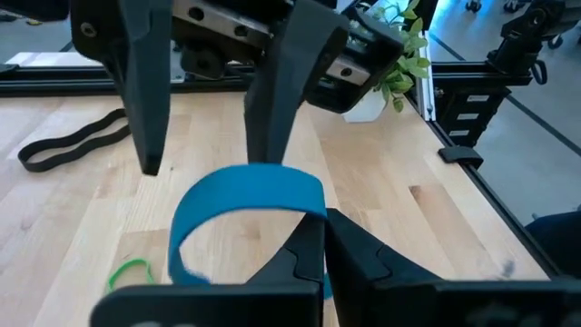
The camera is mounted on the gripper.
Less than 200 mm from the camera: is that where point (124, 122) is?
no
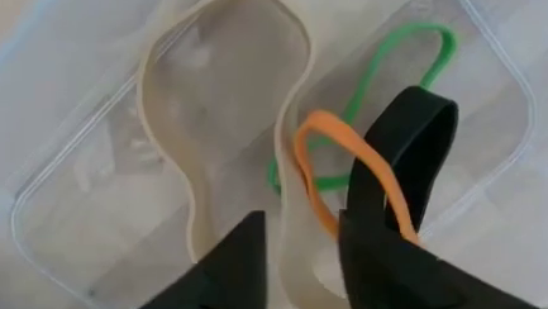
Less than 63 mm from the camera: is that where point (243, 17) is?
no
